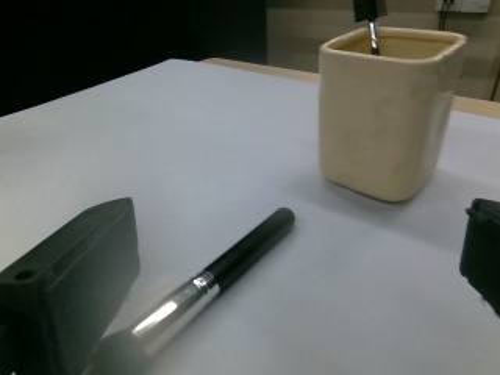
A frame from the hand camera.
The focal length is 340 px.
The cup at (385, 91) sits 21 cm from the camera.
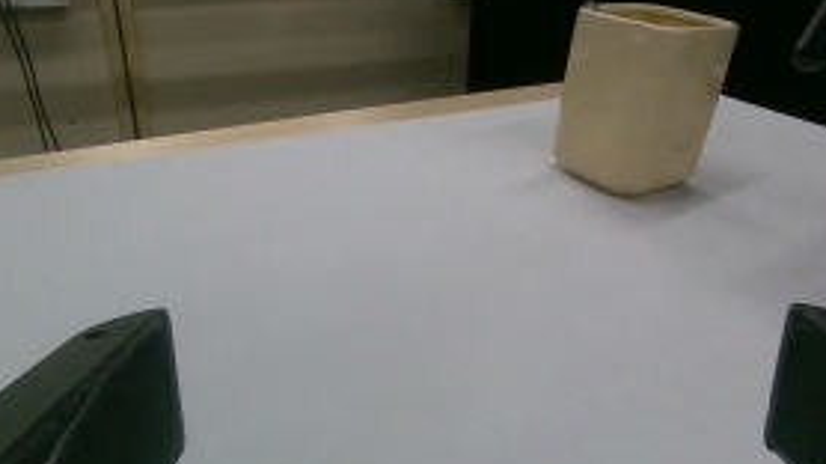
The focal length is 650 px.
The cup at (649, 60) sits 38 cm from the camera.
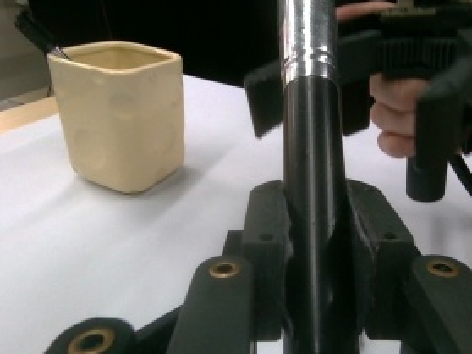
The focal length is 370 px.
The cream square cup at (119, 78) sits 26 cm from the camera.
